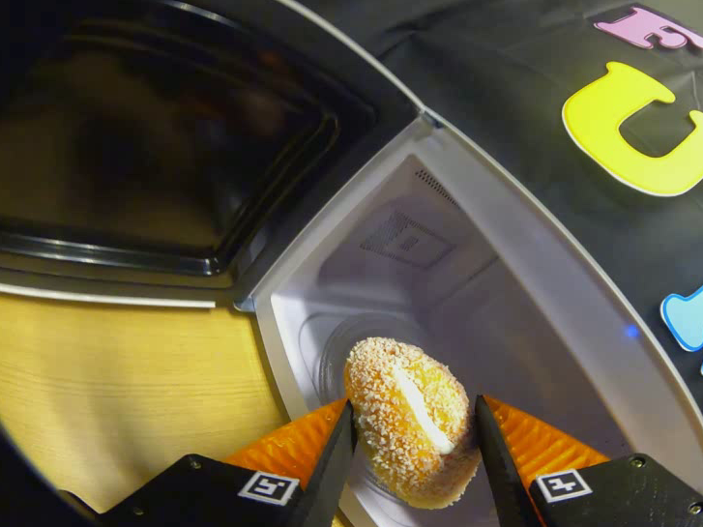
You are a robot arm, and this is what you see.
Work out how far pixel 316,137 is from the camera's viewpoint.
I'd estimate 6.5 inches.
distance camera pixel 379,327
12.0 inches.
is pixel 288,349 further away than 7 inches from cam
yes
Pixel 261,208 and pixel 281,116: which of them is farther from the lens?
It would be pixel 261,208.
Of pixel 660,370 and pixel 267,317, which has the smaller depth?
Pixel 660,370 is closer to the camera.
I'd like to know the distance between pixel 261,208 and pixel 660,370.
About 9.2 inches, straight-line.
